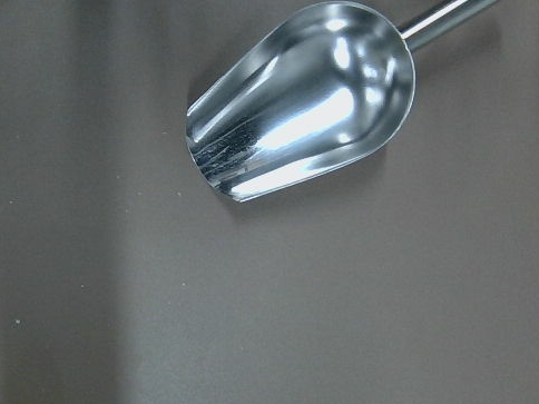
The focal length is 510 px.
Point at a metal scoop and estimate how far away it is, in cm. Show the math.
Location: (317, 97)
Opposite edges: (326, 3), (410, 105)
Size in the image = √((410 − 326)² + (105 − 3)²) = 132 px
True size ≈ 8.1 cm
Depth = focal length × true size / size in the image = 510 × 8.1 / 132 = 31.3 cm
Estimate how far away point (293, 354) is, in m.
0.368
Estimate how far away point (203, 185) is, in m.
0.357
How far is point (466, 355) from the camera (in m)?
0.372
